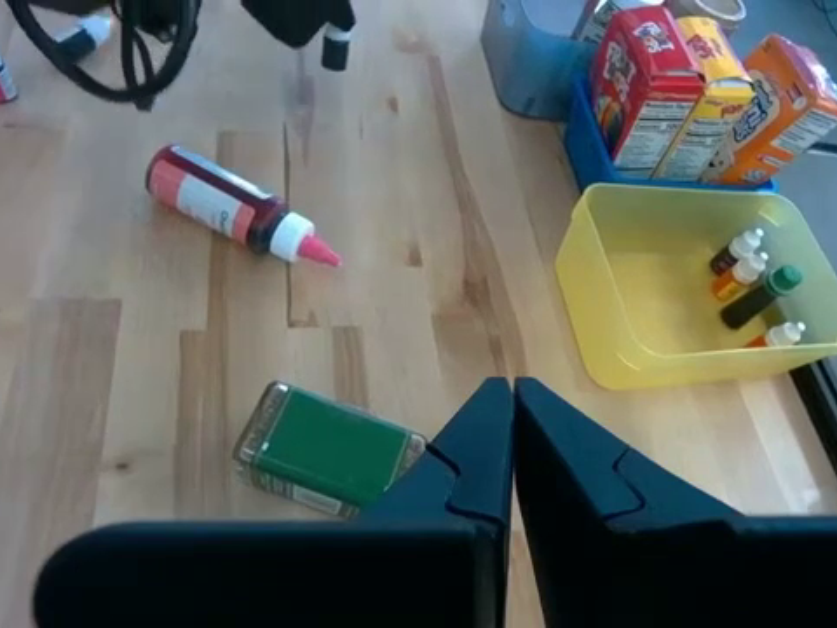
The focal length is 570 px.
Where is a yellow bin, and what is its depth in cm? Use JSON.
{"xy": [614, 332], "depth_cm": 33.3}
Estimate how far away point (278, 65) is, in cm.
43.6
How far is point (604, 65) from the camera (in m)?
0.40
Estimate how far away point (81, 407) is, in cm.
27.9
